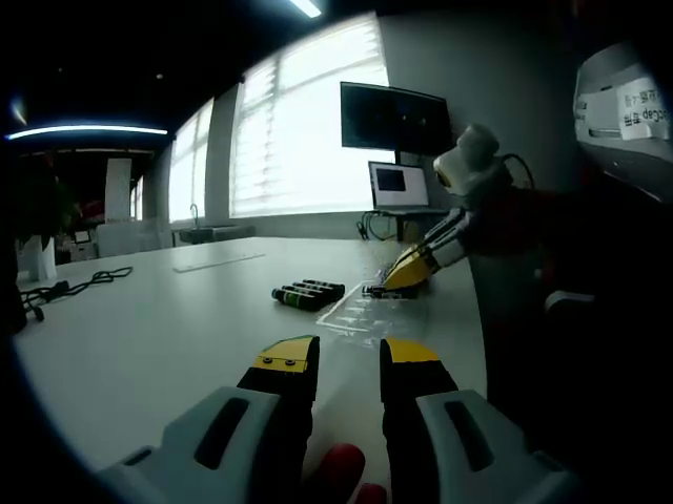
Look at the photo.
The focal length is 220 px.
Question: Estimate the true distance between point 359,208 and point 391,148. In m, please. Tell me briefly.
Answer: Approximately 0.58m.

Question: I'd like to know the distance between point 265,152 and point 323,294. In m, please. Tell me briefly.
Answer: Best guess: 2.19m.

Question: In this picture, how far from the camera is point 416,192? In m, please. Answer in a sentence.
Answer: The depth is 1.14m.

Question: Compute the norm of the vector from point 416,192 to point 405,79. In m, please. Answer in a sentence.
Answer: It comes to 0.98m.

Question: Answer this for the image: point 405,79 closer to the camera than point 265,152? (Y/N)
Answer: Y

